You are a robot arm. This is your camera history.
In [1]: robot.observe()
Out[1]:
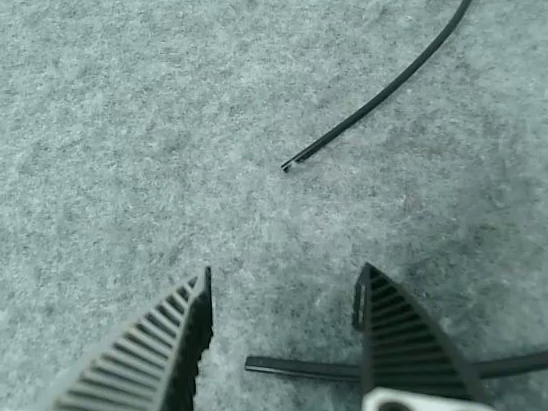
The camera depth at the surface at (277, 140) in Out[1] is 199mm.
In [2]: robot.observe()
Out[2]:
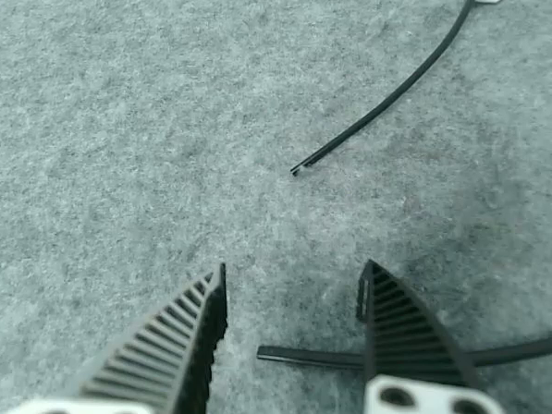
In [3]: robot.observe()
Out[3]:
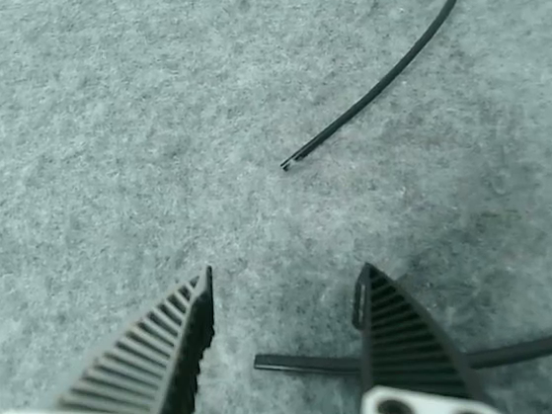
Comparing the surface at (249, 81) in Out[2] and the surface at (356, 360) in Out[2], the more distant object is the surface at (249, 81) in Out[2].
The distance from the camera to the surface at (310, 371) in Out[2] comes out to 158mm.
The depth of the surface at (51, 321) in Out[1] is 181mm.
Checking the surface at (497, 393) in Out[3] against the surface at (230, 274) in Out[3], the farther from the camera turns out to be the surface at (230, 274) in Out[3].
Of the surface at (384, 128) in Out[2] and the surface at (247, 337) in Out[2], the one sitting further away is the surface at (384, 128) in Out[2].
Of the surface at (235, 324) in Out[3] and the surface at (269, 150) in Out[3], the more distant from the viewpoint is the surface at (269, 150) in Out[3].
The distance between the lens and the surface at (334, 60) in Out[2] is 216mm.
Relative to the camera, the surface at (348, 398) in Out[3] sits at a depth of 153mm.
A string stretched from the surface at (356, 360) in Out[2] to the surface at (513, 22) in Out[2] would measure 180mm.
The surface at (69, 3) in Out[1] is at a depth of 259mm.
